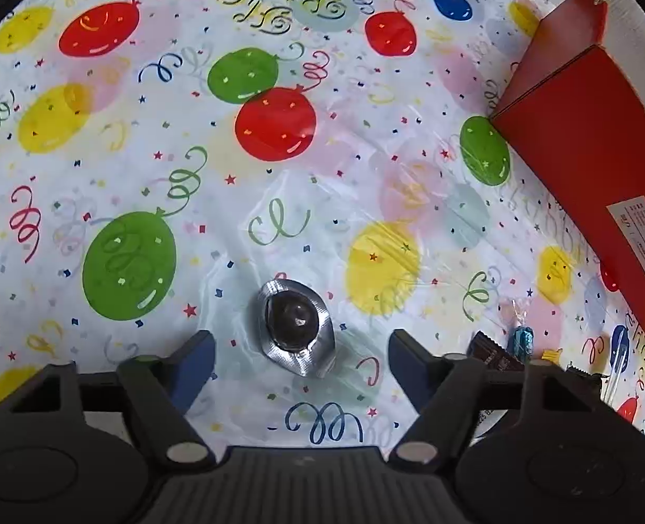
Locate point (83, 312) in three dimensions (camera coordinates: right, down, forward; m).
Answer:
(-0.109, 0.024, 0.154)

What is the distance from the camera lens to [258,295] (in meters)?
0.181

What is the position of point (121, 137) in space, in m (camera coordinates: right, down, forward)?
(-0.101, -0.062, 0.171)

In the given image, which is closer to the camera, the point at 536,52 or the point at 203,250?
the point at 203,250

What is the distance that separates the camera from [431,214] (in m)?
0.217

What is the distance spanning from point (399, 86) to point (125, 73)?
165 mm

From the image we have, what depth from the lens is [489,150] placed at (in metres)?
0.241

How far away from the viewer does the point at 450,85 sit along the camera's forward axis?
0.241 meters

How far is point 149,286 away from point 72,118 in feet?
0.326

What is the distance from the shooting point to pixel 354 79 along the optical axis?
0.217 metres

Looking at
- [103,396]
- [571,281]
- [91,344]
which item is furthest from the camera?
[571,281]

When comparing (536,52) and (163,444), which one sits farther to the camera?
(536,52)

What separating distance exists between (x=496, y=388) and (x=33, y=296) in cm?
19.0

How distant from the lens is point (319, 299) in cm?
18.9

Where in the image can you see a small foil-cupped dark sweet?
(298,330)

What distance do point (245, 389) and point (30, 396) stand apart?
0.111 meters

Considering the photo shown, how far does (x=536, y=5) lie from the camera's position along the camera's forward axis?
12.39 inches

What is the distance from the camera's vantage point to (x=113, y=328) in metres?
0.158
